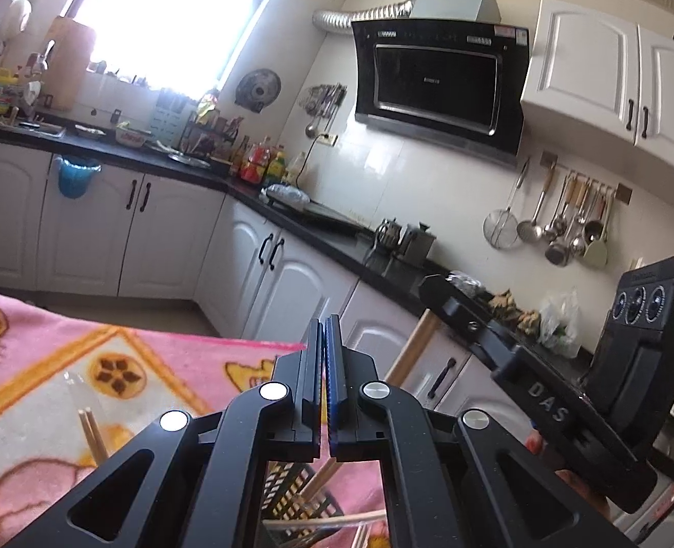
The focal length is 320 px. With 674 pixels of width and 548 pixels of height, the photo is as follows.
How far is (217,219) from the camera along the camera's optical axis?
1.405 metres

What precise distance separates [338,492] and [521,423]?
20.77 inches

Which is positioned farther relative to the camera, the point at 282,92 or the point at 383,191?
the point at 282,92

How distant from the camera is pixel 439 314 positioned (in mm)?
164

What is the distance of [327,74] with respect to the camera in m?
1.803

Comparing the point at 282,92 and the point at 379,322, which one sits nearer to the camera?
the point at 379,322

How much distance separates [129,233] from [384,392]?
1375 millimetres

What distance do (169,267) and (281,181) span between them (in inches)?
32.37

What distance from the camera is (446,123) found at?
47.87 inches

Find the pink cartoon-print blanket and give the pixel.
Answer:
(11, 390)

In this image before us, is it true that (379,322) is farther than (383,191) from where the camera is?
No

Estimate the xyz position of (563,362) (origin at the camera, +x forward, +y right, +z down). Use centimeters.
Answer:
(77.0, 70.7, 28.5)

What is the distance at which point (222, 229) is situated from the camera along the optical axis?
1.384 metres

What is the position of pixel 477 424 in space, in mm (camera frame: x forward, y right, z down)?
(65, 34, 36)

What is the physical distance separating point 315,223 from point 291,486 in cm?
101.5

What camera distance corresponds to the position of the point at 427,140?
138.9 cm

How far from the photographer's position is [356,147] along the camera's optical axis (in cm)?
164.7

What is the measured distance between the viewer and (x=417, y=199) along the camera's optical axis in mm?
1418
